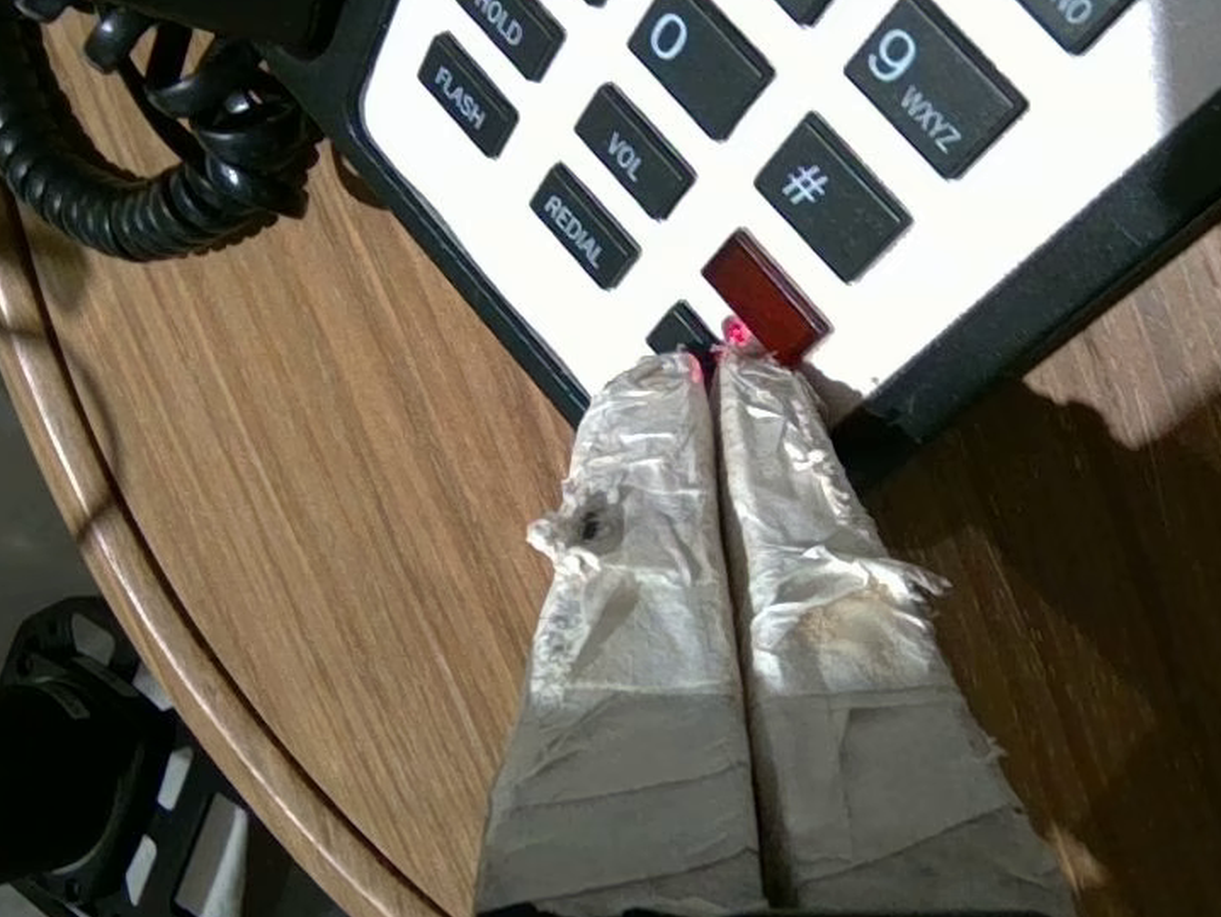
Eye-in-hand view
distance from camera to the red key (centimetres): 12.1
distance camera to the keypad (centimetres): 11.4
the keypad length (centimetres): 1.5
